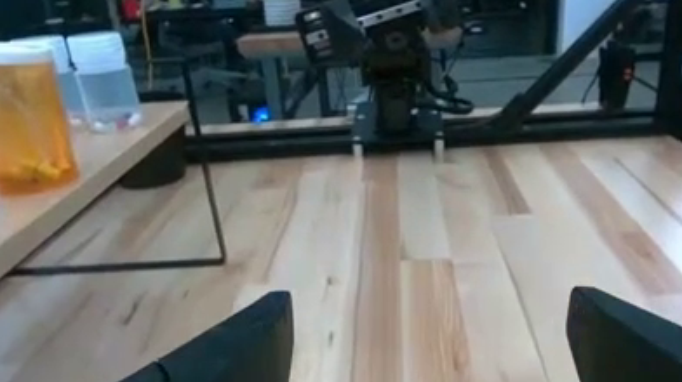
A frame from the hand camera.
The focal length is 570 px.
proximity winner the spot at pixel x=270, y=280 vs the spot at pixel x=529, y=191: The spot at pixel x=270, y=280.
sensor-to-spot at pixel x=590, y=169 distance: 643 mm.
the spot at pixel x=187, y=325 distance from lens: 428 mm.
